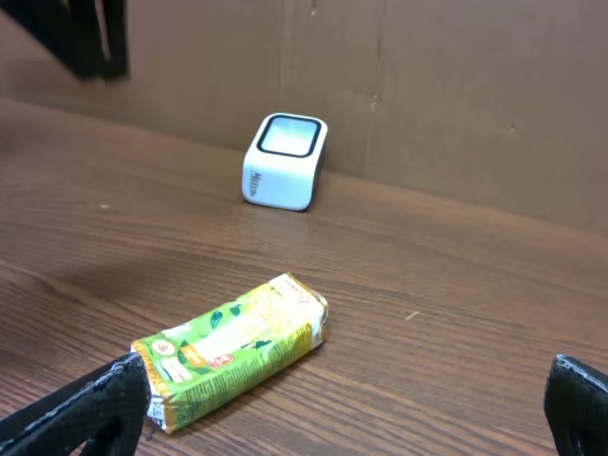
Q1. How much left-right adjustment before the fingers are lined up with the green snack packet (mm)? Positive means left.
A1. 87

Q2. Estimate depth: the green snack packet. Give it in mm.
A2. 267

